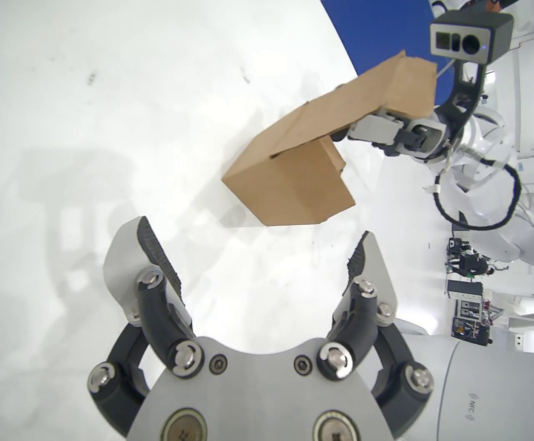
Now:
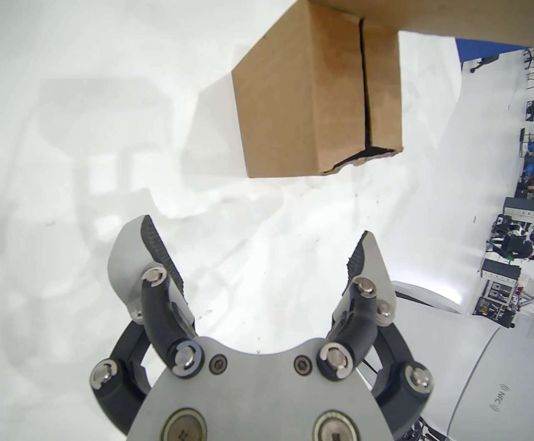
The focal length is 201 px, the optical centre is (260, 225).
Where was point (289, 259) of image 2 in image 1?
[266, 304]
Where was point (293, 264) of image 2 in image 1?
[269, 309]
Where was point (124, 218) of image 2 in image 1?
hidden
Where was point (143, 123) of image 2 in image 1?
[145, 208]
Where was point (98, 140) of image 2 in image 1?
[110, 223]
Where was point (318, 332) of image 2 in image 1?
hidden
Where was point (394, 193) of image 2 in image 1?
[345, 237]
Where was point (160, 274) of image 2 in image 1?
on the gripper
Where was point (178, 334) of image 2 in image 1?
on the gripper
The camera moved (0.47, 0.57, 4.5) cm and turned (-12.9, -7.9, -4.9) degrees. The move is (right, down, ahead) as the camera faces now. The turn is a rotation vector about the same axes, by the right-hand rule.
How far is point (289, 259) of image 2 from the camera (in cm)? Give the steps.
Same point in image 1: (266, 304)
Lens distortion: small
Without the rotation = (266, 304) rotated by (12.9, 7.9, 4.9) degrees = (288, 257)
Disparity in y = 257 - 259 = -2 px, too small to triangulate
Estimated depth ≈ 21.7 cm
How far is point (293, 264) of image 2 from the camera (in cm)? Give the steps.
Same point in image 1: (269, 309)
Lens distortion: small
Without the rotation = (269, 309) rotated by (12.9, 7.9, 4.9) degrees = (291, 262)
Disparity in x = 291 - 293 = -2 px, too small to triangulate
Estimated depth ≈ 22.2 cm
